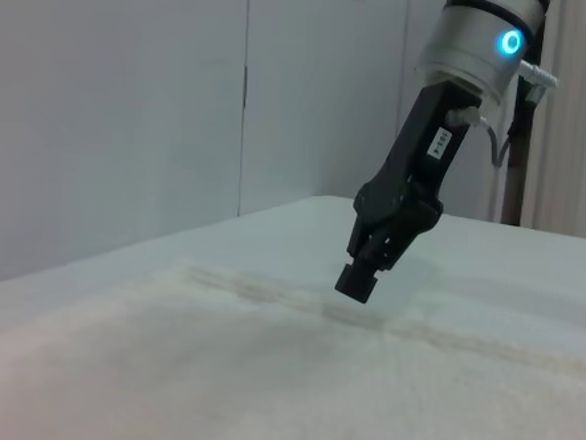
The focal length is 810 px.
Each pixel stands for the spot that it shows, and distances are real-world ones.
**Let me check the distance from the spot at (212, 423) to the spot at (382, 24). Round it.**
Around 78 centimetres.

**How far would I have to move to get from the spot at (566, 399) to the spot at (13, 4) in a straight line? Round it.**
Around 45 centimetres.

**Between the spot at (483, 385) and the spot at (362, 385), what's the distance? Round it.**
Around 7 centimetres.

